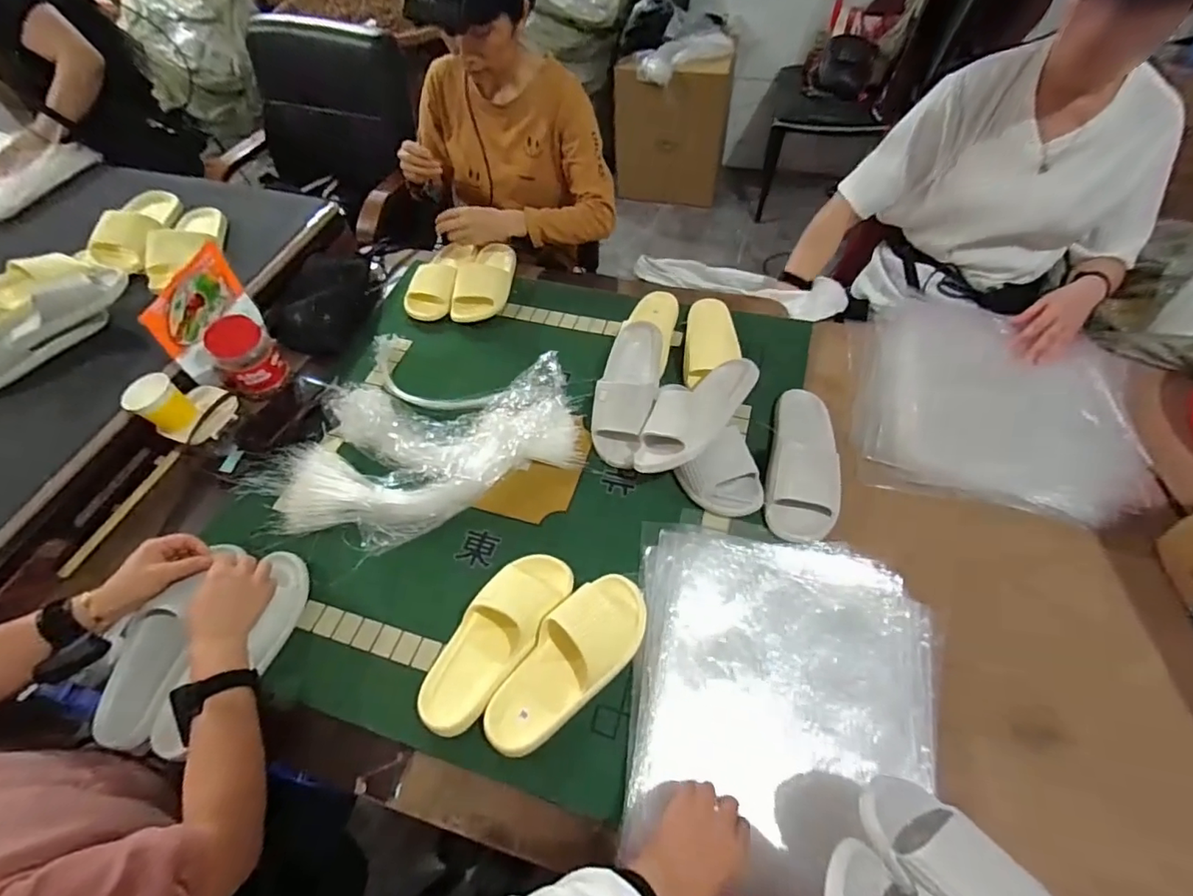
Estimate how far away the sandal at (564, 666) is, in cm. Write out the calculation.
Edge pixels: (487, 740), (639, 588)
Actual size ≈ 27.3 cm
Size in pixels = √((639 - 487)² + (740 - 588)²) = 215 px
Focal length ≈ 550 px
Depth = focal length · actual size / size in pixels = 550 · 27.3 / 215 = 69.8 cm
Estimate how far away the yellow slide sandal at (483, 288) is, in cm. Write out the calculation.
Edge pixels: (484, 246), (484, 321)
Actual size ≈ 15.4 cm
Size in pixels = 321 - 246 = 75 px
Depth = focal length · actual size / size in pixels = 550 · 15.4 / 75 = 112.9 cm
